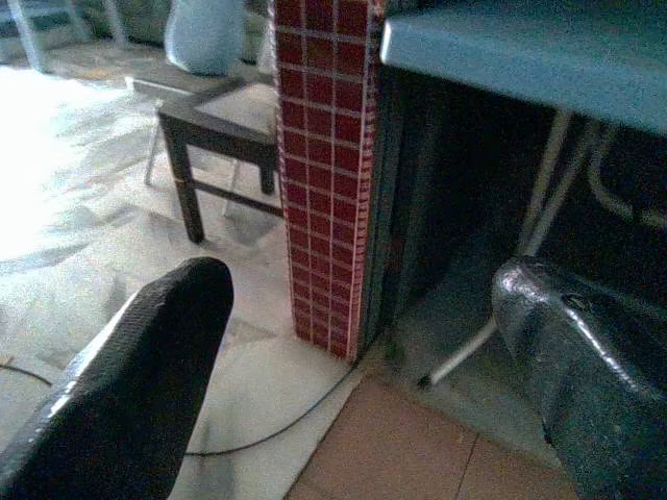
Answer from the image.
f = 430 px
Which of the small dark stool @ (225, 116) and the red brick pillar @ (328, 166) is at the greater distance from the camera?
the small dark stool
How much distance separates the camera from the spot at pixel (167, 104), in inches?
~40.7 inches
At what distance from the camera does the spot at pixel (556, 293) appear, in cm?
~7.7 centimeters
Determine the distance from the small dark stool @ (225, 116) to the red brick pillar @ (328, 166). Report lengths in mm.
~464 millimeters
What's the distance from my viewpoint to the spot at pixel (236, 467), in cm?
~79.5 centimeters
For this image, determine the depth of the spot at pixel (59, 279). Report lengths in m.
~1.136 meters
